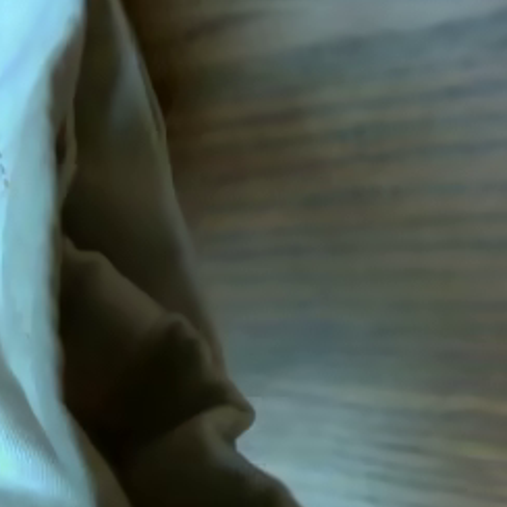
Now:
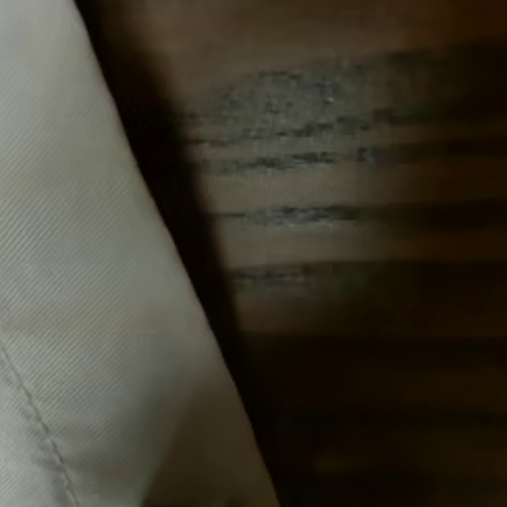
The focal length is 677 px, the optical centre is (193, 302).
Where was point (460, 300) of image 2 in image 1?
[219, 160]
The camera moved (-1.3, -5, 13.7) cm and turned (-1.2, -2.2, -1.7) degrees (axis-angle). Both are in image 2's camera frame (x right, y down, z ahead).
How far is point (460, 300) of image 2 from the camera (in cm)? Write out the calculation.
Same point in image 1: (219, 160)
Lens distortion: small
With the camera's turn undone = (219, 160) rotated by (1.2, 2.2, 1.7) degrees = (250, 146)
Parallax in x = 250 - 460 = -210 px
Pixels from centre = 250 - 193 = 57 px
Depth = (focal length * move right - pixels from centre * move ahead) / parallax = (677 * (-1.3) - 57 * 13.7) / (-210) = (-880.1 - 780.9) / (-210) = -1661 / (-210) = 7.9 cm
